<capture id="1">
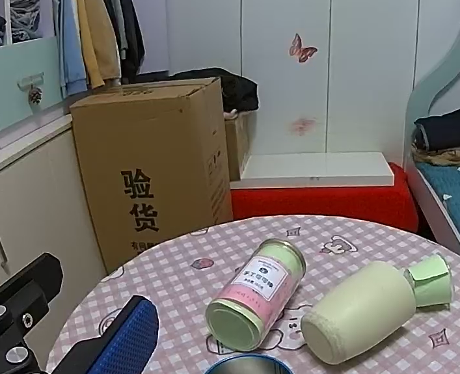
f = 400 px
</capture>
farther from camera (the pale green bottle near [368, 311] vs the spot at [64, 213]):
the spot at [64, 213]
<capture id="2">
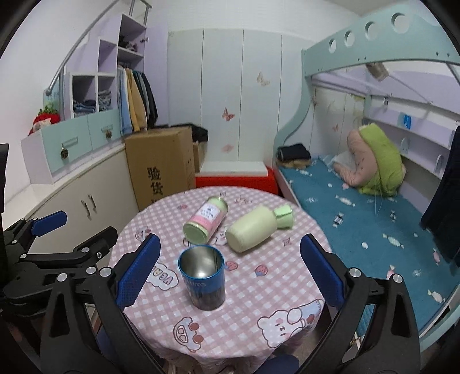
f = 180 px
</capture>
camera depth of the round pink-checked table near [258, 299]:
0.28 meters
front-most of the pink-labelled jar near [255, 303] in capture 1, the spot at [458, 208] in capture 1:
the pink-labelled jar near [255, 303] in capture 1
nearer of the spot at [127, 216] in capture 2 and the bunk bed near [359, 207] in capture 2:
the bunk bed near [359, 207] in capture 2
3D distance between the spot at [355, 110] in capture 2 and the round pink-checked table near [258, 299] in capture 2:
2.29 meters
